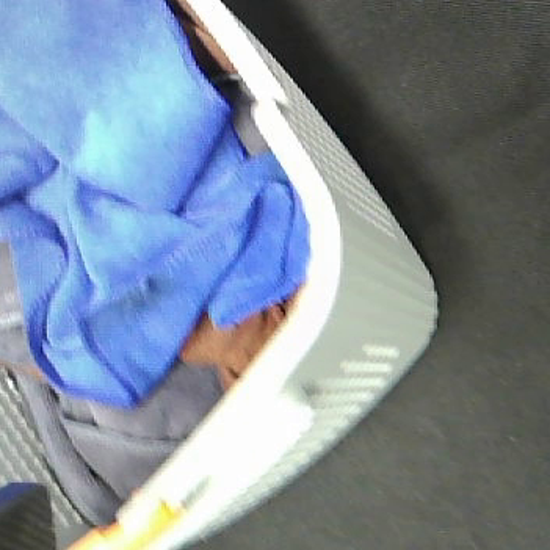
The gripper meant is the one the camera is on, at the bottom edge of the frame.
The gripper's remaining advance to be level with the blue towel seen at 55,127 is 13.7 in.
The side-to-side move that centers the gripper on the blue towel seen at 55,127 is 6.7 in left.
